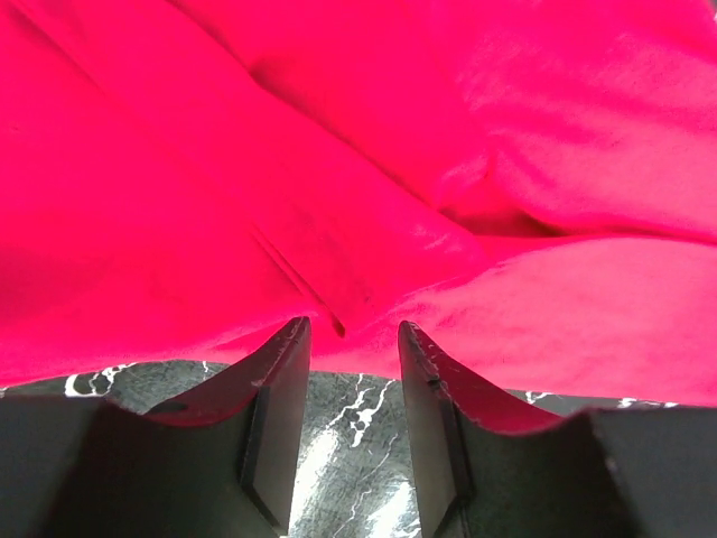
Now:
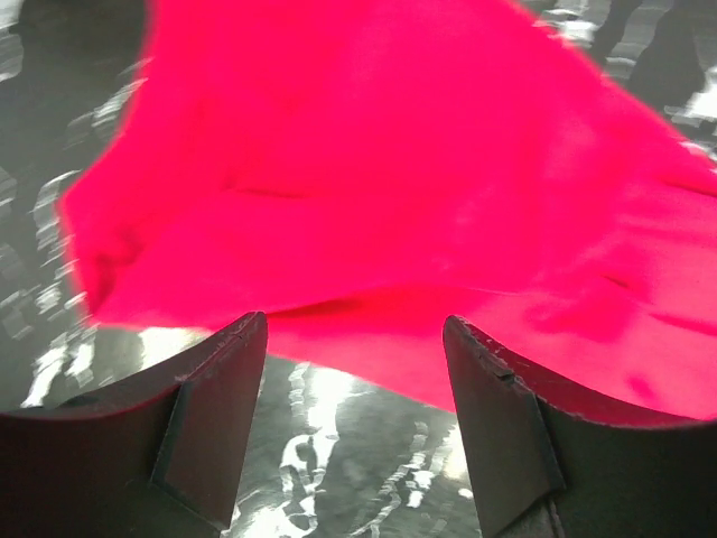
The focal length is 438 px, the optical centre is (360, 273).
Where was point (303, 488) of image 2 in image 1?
hidden
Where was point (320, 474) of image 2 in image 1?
hidden
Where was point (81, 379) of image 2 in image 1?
out of view
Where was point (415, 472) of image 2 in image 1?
[359, 411]
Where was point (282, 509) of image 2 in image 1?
hidden
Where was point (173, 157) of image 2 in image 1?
out of view
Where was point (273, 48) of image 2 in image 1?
out of view
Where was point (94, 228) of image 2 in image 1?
out of view
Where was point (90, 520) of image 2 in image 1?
on the gripper
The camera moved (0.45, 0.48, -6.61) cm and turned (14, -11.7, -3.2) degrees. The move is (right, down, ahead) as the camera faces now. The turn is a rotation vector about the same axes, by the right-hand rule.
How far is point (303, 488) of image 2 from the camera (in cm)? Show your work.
Match in image 1: hidden, so can't triangulate
Depth ~ 26.5 cm
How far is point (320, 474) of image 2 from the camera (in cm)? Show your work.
Match in image 1: hidden, so can't triangulate
Depth ~ 26.4 cm
